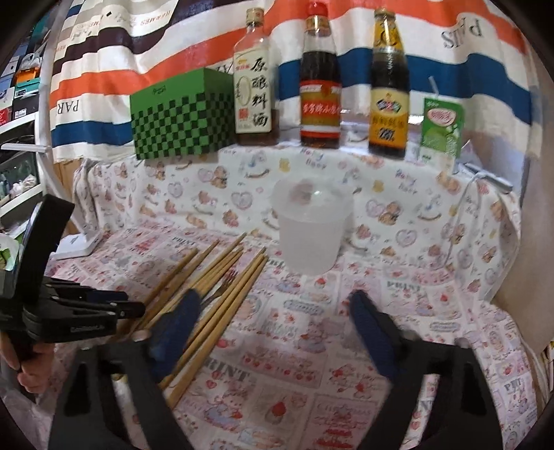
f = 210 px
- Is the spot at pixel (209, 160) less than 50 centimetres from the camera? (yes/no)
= Yes.
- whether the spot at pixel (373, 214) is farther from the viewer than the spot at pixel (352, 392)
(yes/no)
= Yes.
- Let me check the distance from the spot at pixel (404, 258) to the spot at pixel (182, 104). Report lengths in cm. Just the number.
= 41.1
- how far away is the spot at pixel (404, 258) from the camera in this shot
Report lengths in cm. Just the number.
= 29.0
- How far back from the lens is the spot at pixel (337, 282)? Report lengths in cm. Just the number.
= 25.4
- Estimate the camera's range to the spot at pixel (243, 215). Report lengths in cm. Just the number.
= 34.1
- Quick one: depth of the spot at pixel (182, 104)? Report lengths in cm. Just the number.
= 24.5
